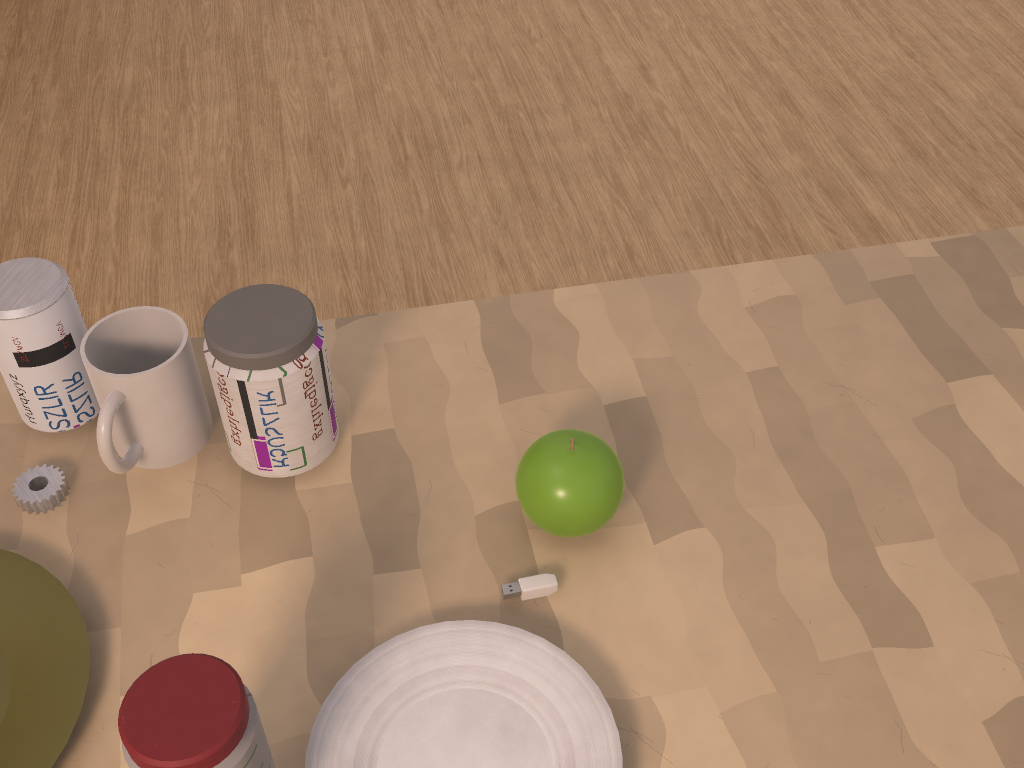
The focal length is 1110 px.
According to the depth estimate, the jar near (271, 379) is 28.7 inches from the camera.
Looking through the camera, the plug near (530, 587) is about 28.5 inches away.
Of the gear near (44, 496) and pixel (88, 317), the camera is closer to the gear near (44, 496).
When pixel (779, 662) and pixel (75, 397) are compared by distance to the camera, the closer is pixel (779, 662).
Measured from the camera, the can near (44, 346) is 30.5 inches away.
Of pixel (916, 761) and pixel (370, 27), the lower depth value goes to pixel (916, 761).
